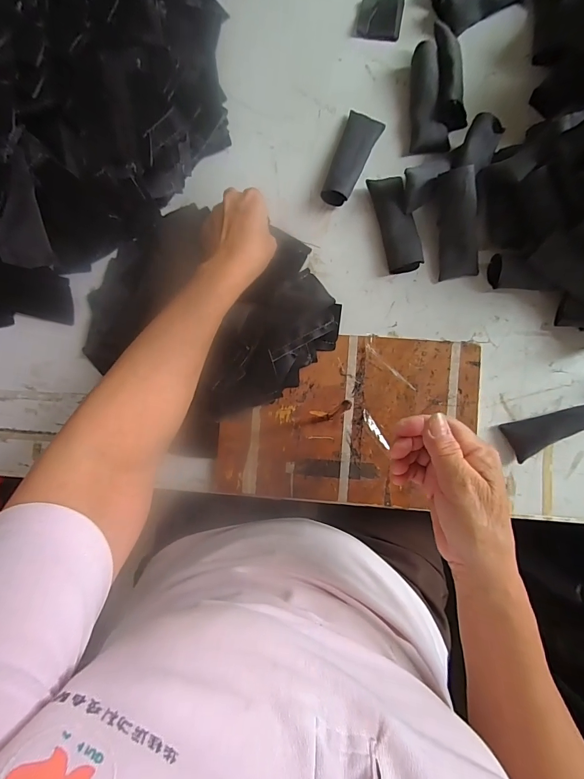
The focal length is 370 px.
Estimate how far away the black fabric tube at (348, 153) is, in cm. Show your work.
Edges: (368, 116), (331, 206)
Actual size ≈ 10.7 cm
Apparent size = sqrt((368 - 331)^2 + (206 - 116)^2) = 97 px
Distance from the camera = focal length * actual size / apparent size = 370 * 10.7 / 97 = 40.8 cm
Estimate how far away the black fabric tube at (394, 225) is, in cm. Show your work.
Edges: (384, 178), (408, 272)
Actual size ≈ 10.5 cm
Apparent size = sqrt((408 - 384)^2 + (272 - 178)^2) = 97 px
Distance from the camera = focal length * actual size / apparent size = 370 * 10.5 / 97 = 40.1 cm
